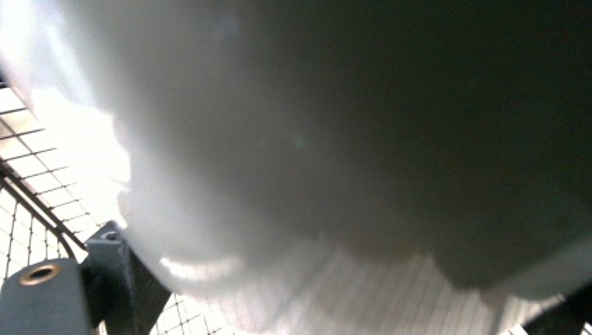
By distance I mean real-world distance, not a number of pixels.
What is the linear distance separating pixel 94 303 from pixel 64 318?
1.2 cm

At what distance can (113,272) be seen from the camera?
0.206ft

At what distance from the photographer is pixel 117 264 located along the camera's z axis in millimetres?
62

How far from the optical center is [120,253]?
0.201 feet

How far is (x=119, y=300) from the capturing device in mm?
64

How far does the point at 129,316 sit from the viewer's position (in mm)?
65

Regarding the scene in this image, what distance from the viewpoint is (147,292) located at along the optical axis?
2.71 inches

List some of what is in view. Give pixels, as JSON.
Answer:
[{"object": "tumbler", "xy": [314, 140]}]

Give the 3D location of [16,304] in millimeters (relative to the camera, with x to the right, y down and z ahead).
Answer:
(-48, 24, 52)

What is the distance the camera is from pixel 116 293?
0.06 m

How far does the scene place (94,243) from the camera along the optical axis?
6.2cm

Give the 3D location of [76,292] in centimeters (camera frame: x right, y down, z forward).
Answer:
(-4.0, 2.3, 5.5)
